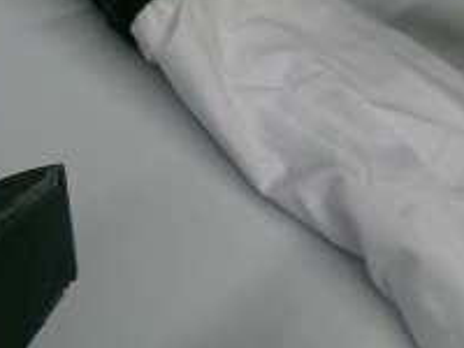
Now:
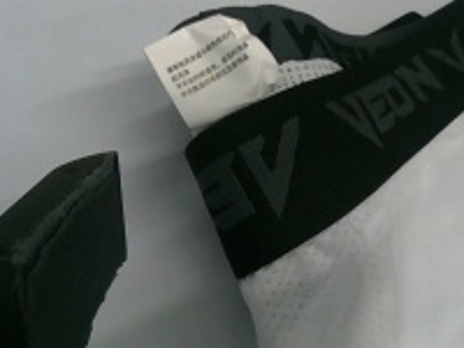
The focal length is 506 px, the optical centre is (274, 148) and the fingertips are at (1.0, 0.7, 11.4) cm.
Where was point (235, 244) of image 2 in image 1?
[121, 6]
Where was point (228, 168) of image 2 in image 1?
out of view
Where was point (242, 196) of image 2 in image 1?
out of view
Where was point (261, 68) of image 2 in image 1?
out of view
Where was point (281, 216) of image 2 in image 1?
out of view
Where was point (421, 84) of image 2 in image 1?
out of view
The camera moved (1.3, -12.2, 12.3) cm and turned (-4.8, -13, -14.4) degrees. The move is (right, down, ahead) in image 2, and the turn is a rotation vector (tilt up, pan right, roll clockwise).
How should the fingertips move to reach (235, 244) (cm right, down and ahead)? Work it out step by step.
In image 1: (121, 6)
Lens distortion: small
With the camera's turn undone = (121, 6) rotated by (4.8, 13, 14.4) degrees = (281, -55)
Disparity in y = -55 − 244 = -299 px
Pixels from centre = -55 − 148 = -203 px
Depth = (focal length × move down − pixels from centre × move ahead) / disparity = (506 × (-12.2) − (-203) × 12.3) / (-299) = (-6173.2 − (-2496.9)) / (-299) = -3676.3 / (-299) = 12.3 cm
Right of the camera = (x − centre x) × depth / focal length = (235 − 274) × 12.3 / 506 = -0.9 cm
Down from the camera = (y − centre y) × depth / focal length = (244 − 148) × 12.3 / 506 = 2.3 cm
Offset = (right, down, depth) − fingertips = (-0.9, 2.3, 12.3) − (1.0, 0.7, 11.4) = (-1.9, 1.6, 0.9) cm
Between the fingers? no
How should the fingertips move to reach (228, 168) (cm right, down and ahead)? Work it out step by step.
In image 1: out of view, so can't triangulate
Depth by eye ≈ 12.2 cm
Right of the camera = (x − centre x) × depth / focal length = (228 − 274) × 12.2 / 506 = -1.1 cm
Down from the camera = (y − centre y) × depth / focal length = (168 − 148) × 12.2 / 506 = 0.5 cm
Offset = (right, down, depth) − fingertips = (-1.1, 0.5, 12.2) − (1.0, 0.7, 11.4) = (-2.1, -0.2, 0.8) cm
Between the fingers? maybe
